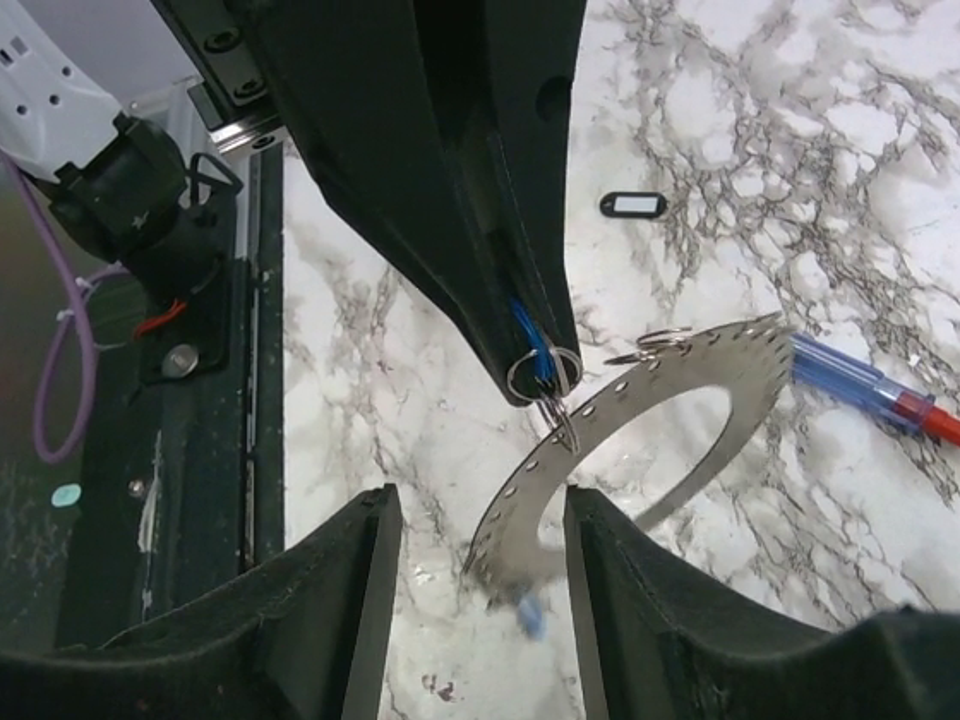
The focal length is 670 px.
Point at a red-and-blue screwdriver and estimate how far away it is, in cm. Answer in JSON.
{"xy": [822, 367], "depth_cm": 38.2}
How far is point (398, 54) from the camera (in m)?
0.095
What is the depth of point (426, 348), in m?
0.471
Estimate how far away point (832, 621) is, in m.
0.337
